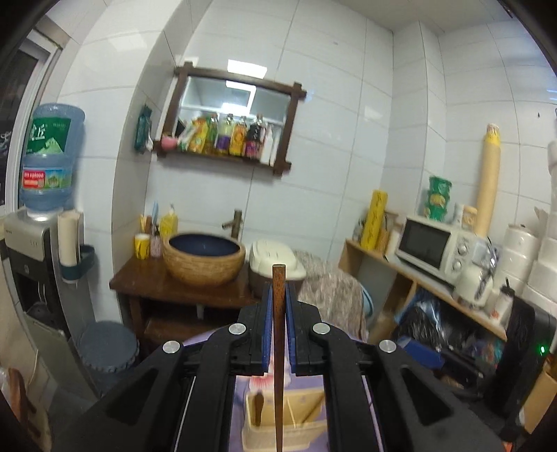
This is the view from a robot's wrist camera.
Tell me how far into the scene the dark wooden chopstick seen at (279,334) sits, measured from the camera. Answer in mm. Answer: Estimated at 109mm.
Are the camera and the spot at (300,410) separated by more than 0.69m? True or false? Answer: False.
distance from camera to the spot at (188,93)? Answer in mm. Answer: Looks like 925mm.
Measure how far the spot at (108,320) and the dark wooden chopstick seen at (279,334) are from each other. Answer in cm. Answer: ~108.9cm
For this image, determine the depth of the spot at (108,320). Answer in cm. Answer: About 72.1cm from the camera.
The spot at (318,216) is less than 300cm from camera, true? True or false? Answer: True.
